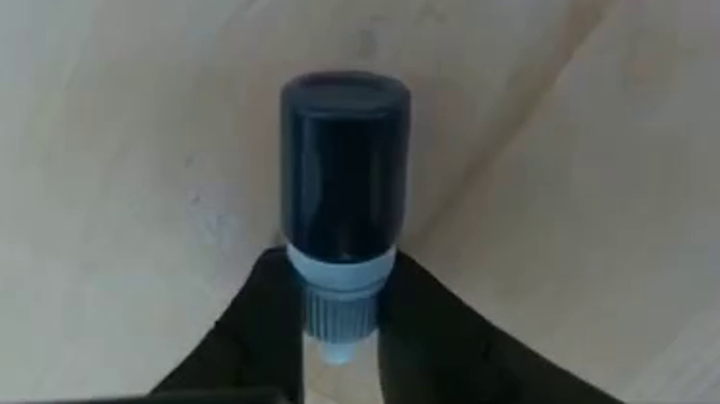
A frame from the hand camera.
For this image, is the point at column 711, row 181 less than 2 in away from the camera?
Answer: No
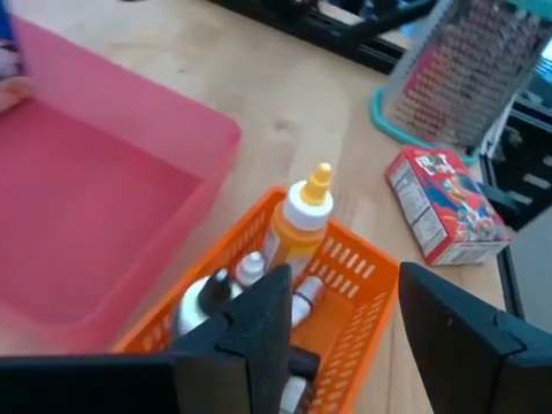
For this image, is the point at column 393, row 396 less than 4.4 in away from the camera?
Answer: No
